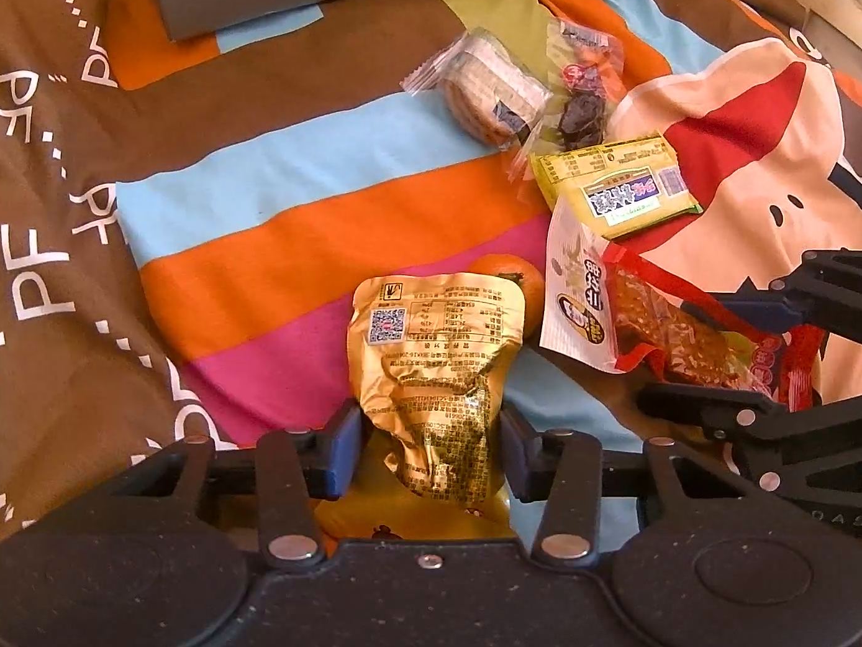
Q1. need distance the toast packet at (433,345) to the small orange at (509,267)
Answer in m.
A1. ~0.05 m

Q2. Tell me how long the toast packet at (433,345) is, end to end. Answer in m.
A2. ~0.07 m

Q3. between the toast packet at (433,345) and the small orange at (509,267) which is further from camera
A3. the small orange

Q4. Would a 0.08 m slot accommodate the toast packet at (433,345) widthwise? Write 1 for yes and 0 for no.
A4. 1

